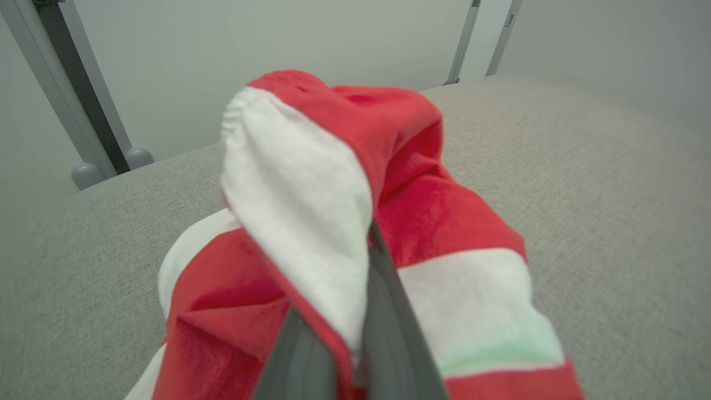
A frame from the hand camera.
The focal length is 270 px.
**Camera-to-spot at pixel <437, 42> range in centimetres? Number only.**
85

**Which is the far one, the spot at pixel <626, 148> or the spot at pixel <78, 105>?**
spot at pixel <78, 105>

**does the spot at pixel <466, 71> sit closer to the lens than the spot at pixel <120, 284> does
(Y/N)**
N

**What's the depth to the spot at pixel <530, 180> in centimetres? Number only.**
26

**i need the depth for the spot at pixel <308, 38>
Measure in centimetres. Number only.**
57

